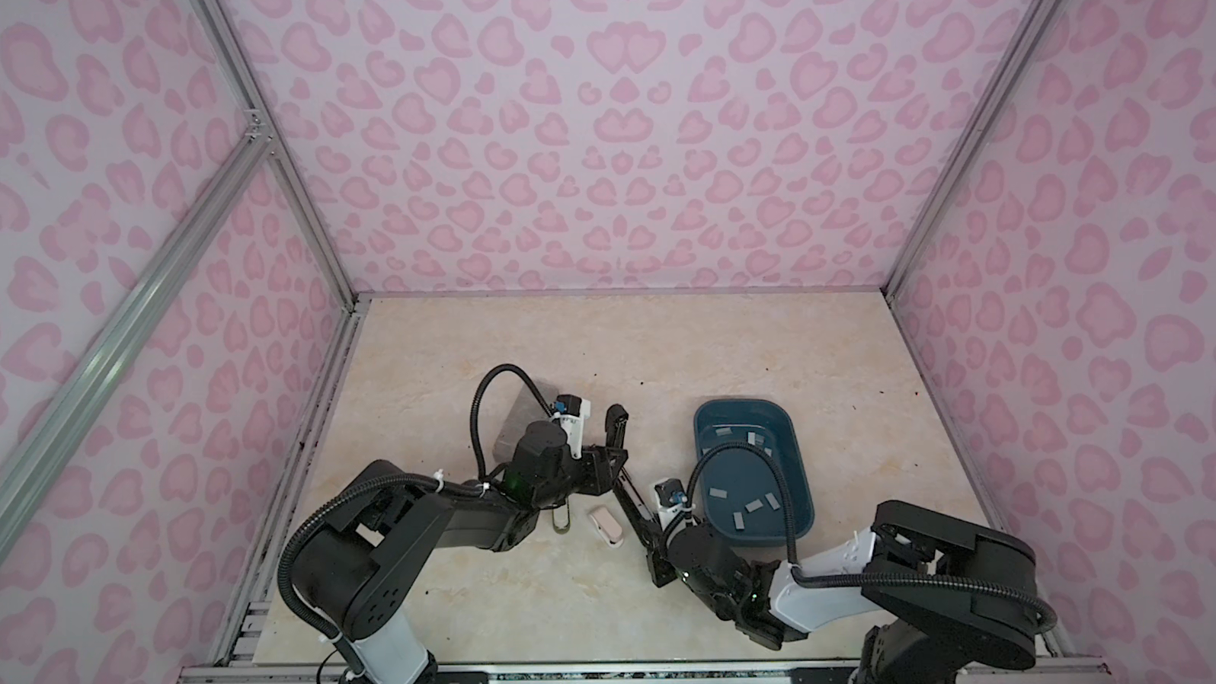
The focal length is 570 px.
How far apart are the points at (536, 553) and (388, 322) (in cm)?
59.0
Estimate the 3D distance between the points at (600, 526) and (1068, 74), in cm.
95.2
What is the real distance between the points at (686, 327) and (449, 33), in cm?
68.0
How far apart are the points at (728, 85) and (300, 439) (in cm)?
98.6
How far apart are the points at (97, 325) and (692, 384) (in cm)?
87.9
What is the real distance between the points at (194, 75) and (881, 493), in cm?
122.6
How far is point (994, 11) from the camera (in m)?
0.845
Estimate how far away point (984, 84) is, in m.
0.926
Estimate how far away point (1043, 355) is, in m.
0.883
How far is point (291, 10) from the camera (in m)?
0.839
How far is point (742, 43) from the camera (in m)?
0.887
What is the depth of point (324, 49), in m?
0.887
